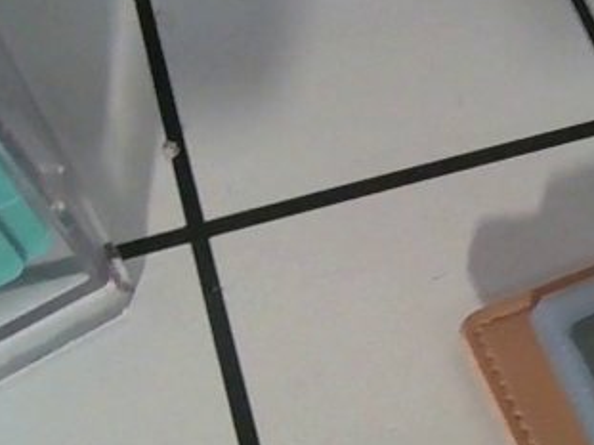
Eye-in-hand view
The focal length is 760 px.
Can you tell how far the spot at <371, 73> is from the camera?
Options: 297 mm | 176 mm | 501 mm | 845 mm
176 mm
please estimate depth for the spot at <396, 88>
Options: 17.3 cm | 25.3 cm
17.3 cm
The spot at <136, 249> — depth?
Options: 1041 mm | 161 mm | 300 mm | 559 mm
161 mm
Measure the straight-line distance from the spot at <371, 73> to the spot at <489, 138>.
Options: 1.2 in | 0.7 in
1.2 in
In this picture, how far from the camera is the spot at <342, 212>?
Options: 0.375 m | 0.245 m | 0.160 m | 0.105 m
0.160 m
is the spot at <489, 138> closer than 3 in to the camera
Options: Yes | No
No
